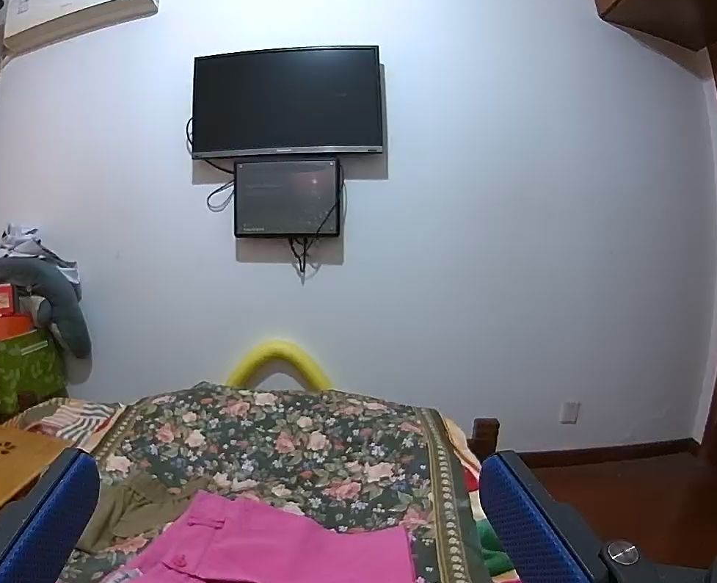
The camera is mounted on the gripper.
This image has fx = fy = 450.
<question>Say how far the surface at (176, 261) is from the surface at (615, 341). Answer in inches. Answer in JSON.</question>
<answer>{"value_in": 75.3}</answer>
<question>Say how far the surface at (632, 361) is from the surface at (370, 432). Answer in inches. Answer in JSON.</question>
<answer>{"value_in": 60.9}</answer>
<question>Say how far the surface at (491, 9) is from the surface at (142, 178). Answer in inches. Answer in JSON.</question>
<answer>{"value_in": 65.2}</answer>
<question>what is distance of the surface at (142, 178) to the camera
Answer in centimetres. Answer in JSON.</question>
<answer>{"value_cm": 169.5}</answer>
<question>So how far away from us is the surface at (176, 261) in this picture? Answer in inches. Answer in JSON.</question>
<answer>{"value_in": 68.2}</answer>
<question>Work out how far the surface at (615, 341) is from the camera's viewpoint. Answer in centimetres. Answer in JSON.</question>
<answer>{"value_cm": 178.5}</answer>
